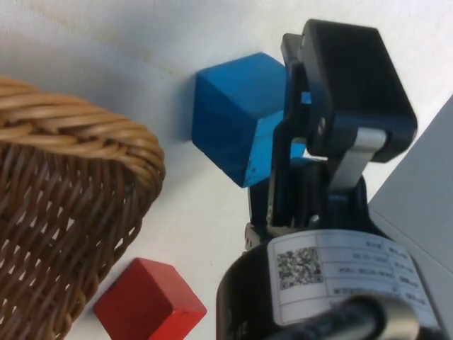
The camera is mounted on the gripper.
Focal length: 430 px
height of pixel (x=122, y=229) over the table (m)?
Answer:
0.061
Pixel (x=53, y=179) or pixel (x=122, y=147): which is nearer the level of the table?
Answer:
pixel (x=53, y=179)
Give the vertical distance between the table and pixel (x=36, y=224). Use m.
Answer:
0.031
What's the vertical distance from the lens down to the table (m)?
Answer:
0.159
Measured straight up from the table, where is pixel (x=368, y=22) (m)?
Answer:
0.000
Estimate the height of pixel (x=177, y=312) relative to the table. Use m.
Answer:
0.049
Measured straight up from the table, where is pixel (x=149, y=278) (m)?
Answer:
0.019
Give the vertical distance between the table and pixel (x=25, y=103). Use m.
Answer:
0.063
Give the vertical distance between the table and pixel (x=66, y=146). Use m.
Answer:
0.066
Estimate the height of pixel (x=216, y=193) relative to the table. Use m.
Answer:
0.000
